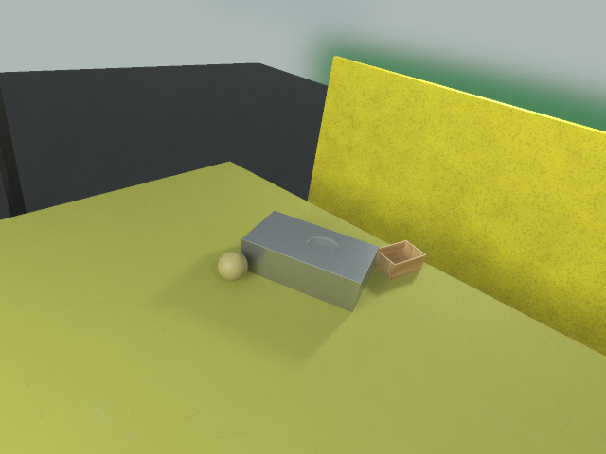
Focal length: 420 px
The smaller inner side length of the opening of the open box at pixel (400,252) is 40 mm.
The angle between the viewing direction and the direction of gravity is 60 deg.
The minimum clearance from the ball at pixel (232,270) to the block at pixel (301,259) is 5 mm.
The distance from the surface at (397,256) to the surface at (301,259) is 203 mm.
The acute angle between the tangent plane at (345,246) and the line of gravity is 90 deg.
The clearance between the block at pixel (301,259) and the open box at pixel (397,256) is 16 mm.
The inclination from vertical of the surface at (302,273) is 0 deg.
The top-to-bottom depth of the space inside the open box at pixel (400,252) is 25 mm.
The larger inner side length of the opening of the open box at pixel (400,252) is 66 mm.
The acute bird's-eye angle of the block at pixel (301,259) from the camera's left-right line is 23 deg.
